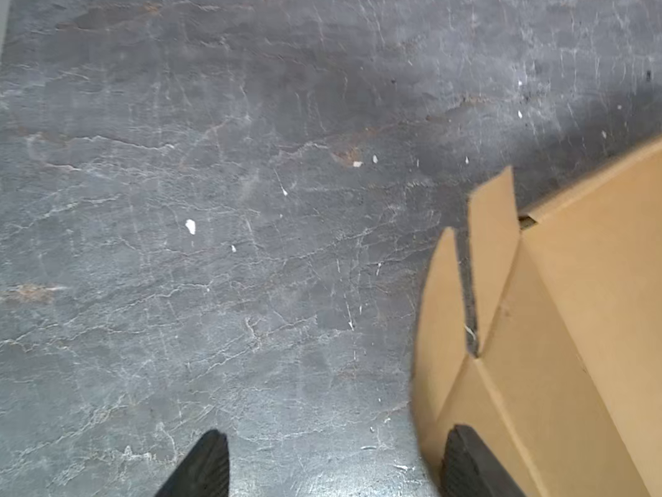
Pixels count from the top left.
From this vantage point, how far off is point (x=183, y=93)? 30.6 cm from the camera.
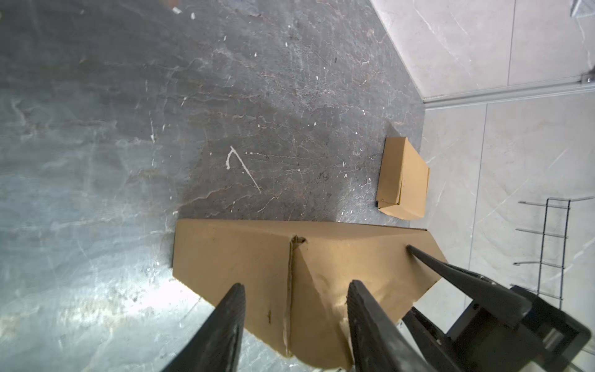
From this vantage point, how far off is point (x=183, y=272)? 18.5 cm from the camera.
